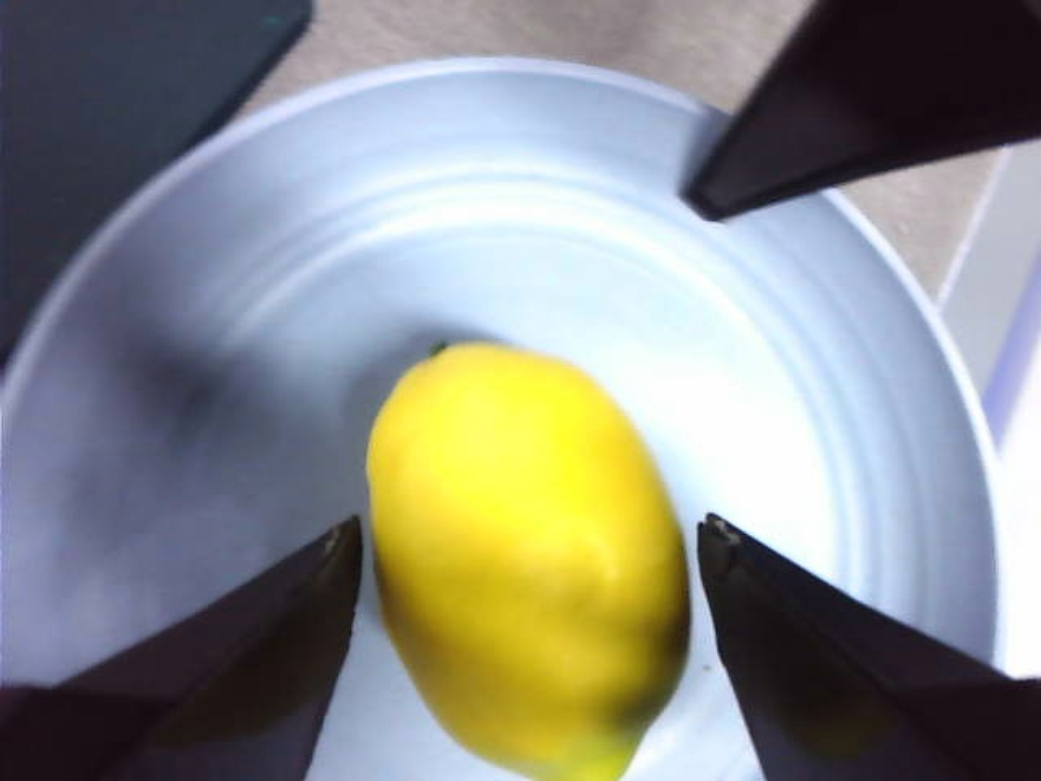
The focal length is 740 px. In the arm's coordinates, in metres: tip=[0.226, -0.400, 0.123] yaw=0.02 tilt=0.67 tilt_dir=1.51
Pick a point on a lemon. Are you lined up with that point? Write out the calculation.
Lemon: at (522, 555)
Spot straight below the gripper: (538, 569)
Offset right in the picture ≈ -0.004 m
Offset up in the picture ≈ 0.001 m
Picture right, in the arm's axes = (cos(yaw), sin(yaw)) = (cos(0.02), sin(0.02)) = (1.000, 0.020)
Picture up, in the arm's axes = (-sin(yaw), cos(yaw)) = (-0.020, 1.000)
Move = offset right × picture right + offset up × picture up = -0.004 × (1.000, 0.020) + 0.001 × (-0.020, 1.000) = (-0.004, 0.001) m
Target = tip + move = (0.226, -0.400) + (-0.004, 0.001) = (0.222, -0.399) m
Length of the move = √((-0.004)² + 0.001²) = 0.004 m
Lined up (within 0.02 m)? 0.004 < 0.02, so yes
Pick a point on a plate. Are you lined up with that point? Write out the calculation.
Plate: at (653, 212)
Spot straight below the gripper: (538, 569)
Offset right in the picture ≈ 0.033 m
Offset up in the picture ≈ 0.095 m
Picture right, in the arm's axes = (cos(yaw), sin(yaw)) = (cos(0.02), sin(0.02)) = (1.000, 0.020)
Picture up, in the arm's axes = (-sin(yaw), cos(yaw)) = (-0.020, 1.000)
Move = offset right × picture right + offset up × picture up = 0.033 × (1.000, 0.020) + 0.095 × (-0.020, 1.000) = (0.031, 0.096) m
Target = tip + move = (0.226, -0.400) + (0.031, 0.096) = (0.257, -0.304) m
Length of the move = √(0.031² + 0.096²) = 0.101 m
Lined up (within 0.02 m)? 0.101 ≥ 0.02, so no
